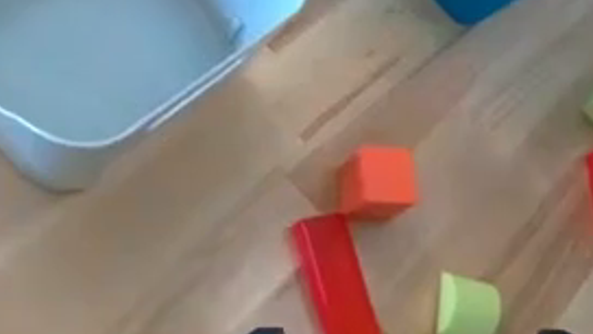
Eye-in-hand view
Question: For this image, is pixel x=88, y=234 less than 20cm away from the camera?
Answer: no

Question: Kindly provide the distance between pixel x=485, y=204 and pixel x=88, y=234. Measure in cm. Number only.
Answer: 22.0

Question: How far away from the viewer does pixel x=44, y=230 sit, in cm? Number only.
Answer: 31.8

